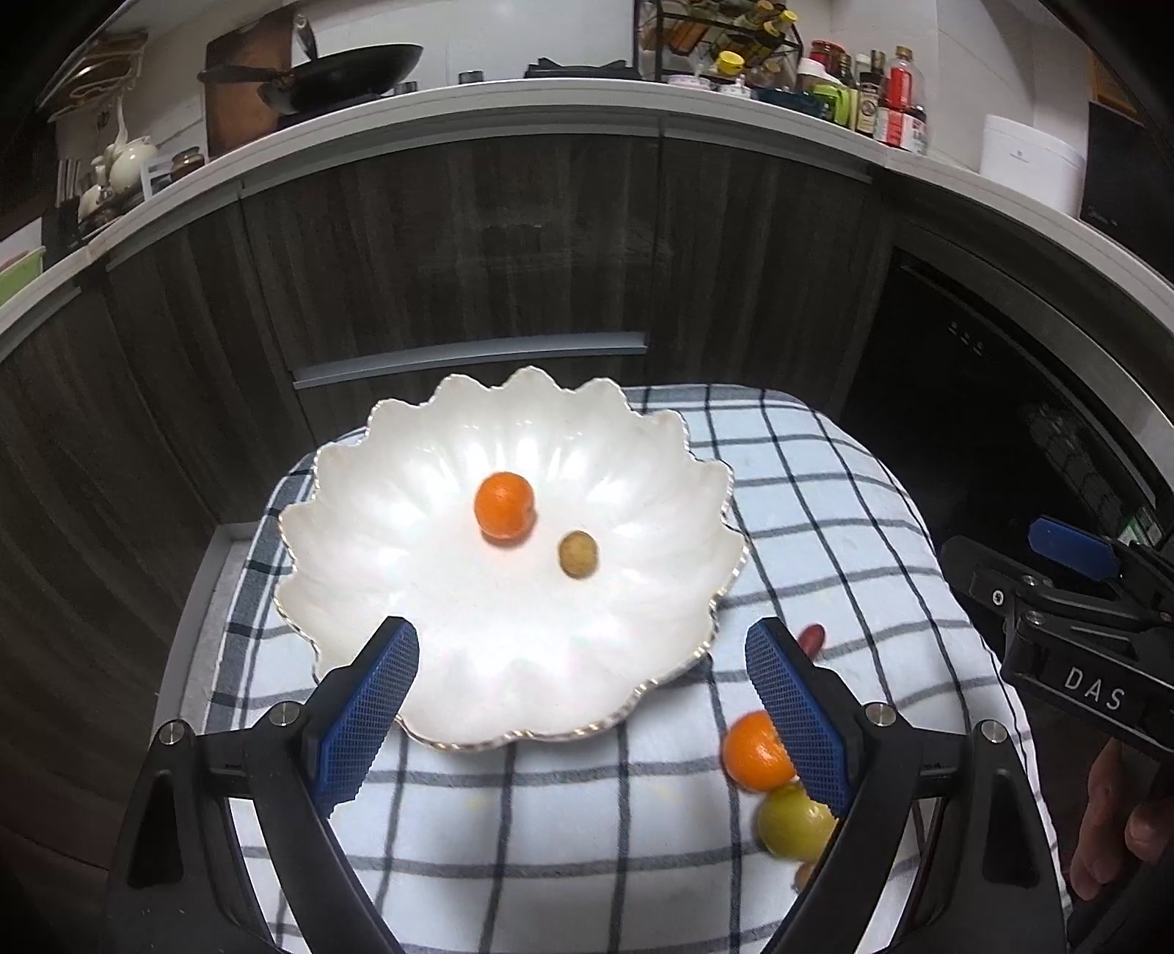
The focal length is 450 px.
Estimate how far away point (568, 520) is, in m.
0.326
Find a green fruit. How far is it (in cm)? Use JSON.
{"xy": [797, 826], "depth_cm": 14.9}
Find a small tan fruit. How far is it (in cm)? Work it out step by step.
Location: (577, 548)
Opposite edges: (578, 530), (578, 578)
Apparent span = 578 - 530 = 48 px
True span: about 3.0 cm
Distance = focal length * true span / apparent span = 450 * 3.0 / 48 = 28.1 cm
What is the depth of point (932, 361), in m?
0.493
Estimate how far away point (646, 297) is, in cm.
61.3
